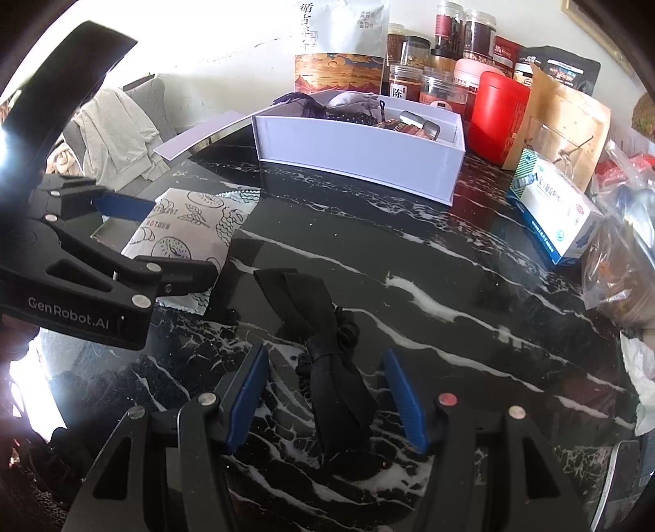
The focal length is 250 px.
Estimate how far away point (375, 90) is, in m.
0.349
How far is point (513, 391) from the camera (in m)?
0.108
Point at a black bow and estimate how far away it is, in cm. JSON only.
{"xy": [344, 407], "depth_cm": 9.0}
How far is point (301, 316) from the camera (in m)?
0.117
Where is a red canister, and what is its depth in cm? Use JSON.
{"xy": [501, 104], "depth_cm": 22.9}
